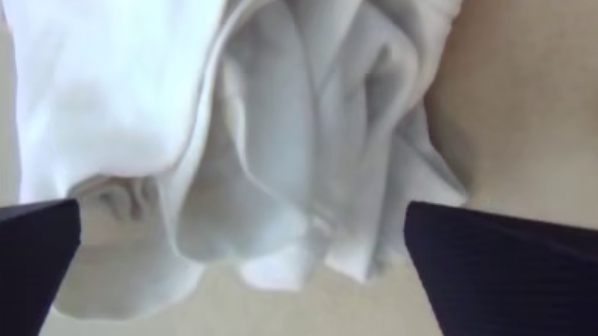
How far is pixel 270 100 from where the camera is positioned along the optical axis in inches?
4.05

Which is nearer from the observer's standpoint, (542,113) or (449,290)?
(449,290)

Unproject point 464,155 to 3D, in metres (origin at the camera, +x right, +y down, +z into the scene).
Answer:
(0.054, -0.003, 0.165)

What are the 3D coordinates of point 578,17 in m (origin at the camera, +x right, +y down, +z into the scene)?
(0.084, -0.041, 0.135)

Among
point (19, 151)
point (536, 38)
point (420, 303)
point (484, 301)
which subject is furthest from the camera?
point (19, 151)

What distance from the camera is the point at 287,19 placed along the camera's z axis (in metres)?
0.101

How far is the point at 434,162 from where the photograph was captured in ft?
0.534

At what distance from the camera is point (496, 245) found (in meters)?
0.078

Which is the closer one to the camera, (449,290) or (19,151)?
(449,290)

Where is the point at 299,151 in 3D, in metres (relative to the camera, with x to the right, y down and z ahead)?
(0.000, -0.003, 0.105)

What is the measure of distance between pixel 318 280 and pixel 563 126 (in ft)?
0.362

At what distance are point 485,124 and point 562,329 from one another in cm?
10.5

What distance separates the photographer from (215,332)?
247mm

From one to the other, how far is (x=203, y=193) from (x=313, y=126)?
2.7 centimetres

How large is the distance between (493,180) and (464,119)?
0.87 inches

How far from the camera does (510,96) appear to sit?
0.499ft

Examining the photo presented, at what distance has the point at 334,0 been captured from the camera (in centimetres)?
10.2

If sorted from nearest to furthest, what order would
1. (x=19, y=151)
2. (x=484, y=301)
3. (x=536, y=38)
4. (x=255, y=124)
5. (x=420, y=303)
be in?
(x=484, y=301) < (x=255, y=124) < (x=536, y=38) < (x=420, y=303) < (x=19, y=151)

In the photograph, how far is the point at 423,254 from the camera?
105 mm

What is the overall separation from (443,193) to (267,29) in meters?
0.088

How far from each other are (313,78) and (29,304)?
0.069m

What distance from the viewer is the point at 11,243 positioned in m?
0.074

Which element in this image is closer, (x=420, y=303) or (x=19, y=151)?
(x=420, y=303)
